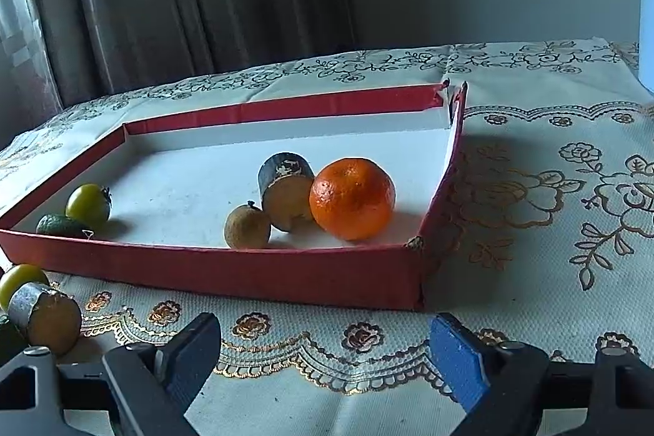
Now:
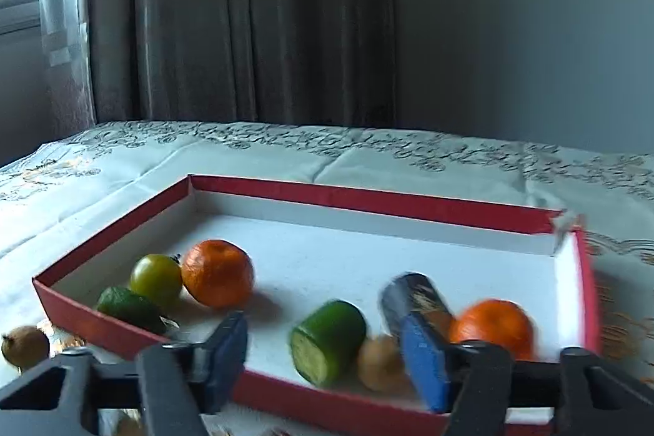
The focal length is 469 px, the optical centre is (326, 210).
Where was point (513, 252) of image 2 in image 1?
[407, 131]
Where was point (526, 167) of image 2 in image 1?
[447, 63]
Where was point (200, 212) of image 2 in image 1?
[138, 154]
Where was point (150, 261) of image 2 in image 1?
[81, 190]
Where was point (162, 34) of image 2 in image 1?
[109, 15]
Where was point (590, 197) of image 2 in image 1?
[507, 78]
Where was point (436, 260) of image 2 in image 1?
[331, 149]
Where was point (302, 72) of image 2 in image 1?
[254, 26]
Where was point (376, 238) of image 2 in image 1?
[281, 141]
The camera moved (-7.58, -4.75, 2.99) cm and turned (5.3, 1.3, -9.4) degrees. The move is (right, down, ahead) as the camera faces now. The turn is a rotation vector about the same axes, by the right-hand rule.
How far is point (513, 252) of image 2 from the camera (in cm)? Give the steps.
Match in image 1: (407, 131)
Lens distortion: too large to triangulate
Estimated depth ≈ 31.8 cm
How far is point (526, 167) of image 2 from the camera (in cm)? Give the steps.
Match in image 1: (447, 63)
Lens distortion: too large to triangulate
Estimated depth ≈ 48.7 cm
